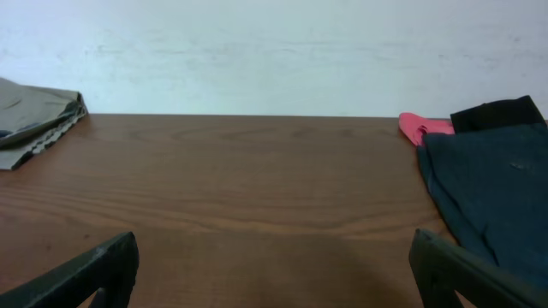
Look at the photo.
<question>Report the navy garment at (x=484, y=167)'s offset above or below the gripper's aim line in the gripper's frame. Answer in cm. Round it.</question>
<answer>down: 10 cm</answer>
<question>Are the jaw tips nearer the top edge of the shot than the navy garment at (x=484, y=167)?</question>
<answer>no</answer>
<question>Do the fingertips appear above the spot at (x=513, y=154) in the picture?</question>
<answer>no</answer>
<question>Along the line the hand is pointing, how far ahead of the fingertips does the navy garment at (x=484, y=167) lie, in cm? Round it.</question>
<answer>26 cm</answer>
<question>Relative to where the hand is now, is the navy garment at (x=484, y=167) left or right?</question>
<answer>right</answer>
